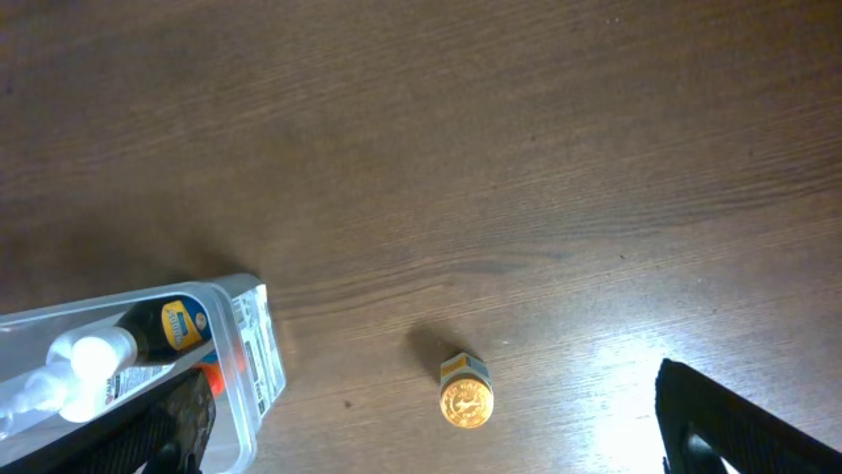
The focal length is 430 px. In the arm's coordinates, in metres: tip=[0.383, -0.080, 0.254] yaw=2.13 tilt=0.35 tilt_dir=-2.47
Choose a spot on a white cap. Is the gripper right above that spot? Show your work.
White cap: at (103, 354)
Spot straight below the gripper: (432, 253)
Offset right in the image ~ -0.197 m
Offset up in the image ~ -0.050 m
Image right, in the arm's axes = (cos(yaw), sin(yaw)) = (cos(2.13), sin(2.13)) = (-0.531, 0.848)
Image up, in the arm's axes = (-sin(yaw), cos(yaw)) = (-0.848, -0.531)
Move = offset right * image right + offset up * image up = -0.197 * (-0.531, 0.848) + (-0.050) * (-0.848, -0.531) = (0.147, -0.141) m
Target = tip + move = (0.383, -0.080) + (0.147, -0.141) = (0.530, -0.221) m
Length of the move = sqrt(0.147**2 + (-0.141)**2) = 0.204 m
Lined up (within 0.02 m)? 0.204 >= 0.02, so no
